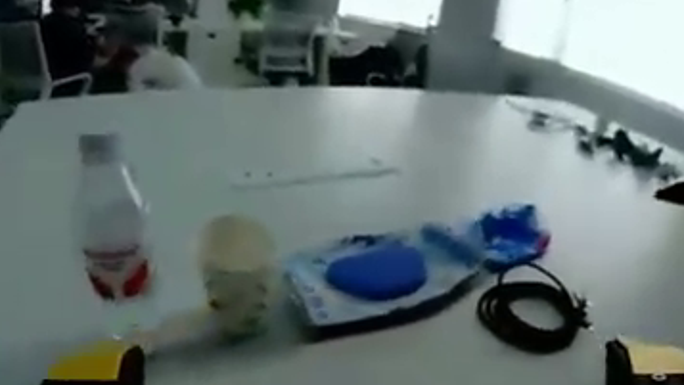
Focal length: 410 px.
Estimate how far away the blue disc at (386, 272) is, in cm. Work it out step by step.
True span ≈ 10.2 cm
Edge pixels: (324, 272), (426, 272)
Apparent span = 426 − 324 = 102 px
Distance from the camera = focal length × true span ÷ apparent span = 410 × 10.2 ÷ 102 = 41.0 cm
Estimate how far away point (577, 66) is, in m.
2.355
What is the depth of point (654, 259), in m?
0.527
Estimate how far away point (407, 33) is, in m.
3.085
